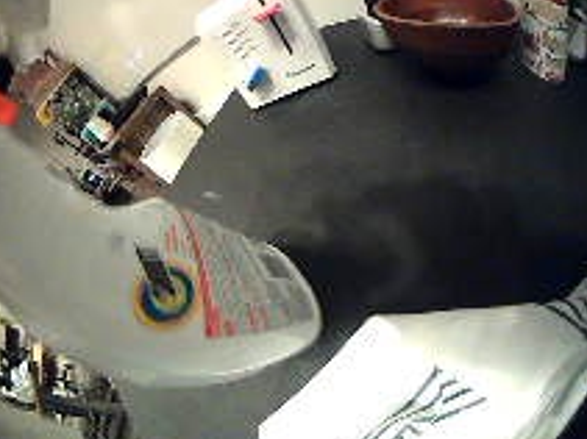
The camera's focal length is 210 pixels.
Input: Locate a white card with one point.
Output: (268,37)
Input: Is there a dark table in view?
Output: Yep.
